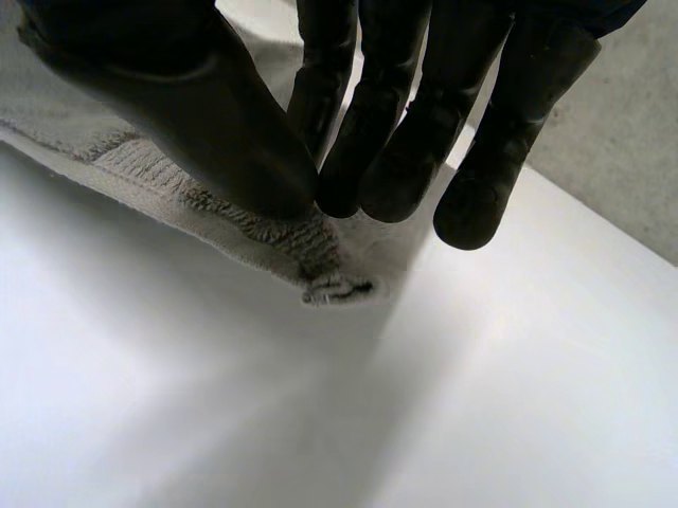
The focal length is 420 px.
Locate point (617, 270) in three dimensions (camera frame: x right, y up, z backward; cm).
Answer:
(32.3, -2.3, -47.3)

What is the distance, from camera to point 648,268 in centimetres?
50.3

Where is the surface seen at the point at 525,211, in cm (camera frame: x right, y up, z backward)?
(23.0, 4.8, -50.2)

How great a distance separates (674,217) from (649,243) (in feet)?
0.14

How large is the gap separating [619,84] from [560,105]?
0.07 meters

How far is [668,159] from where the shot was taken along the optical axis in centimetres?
50.5

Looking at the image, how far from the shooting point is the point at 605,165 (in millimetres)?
550

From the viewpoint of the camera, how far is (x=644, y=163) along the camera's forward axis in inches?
20.54

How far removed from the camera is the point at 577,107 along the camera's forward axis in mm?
549

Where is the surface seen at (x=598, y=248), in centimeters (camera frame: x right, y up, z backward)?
(31.4, 0.3, -49.5)

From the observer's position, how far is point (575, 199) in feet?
1.87

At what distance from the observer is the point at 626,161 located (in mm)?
533

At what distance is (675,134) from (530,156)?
0.541 feet

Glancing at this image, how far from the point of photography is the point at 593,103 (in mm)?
537

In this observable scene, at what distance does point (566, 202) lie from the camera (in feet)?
1.82
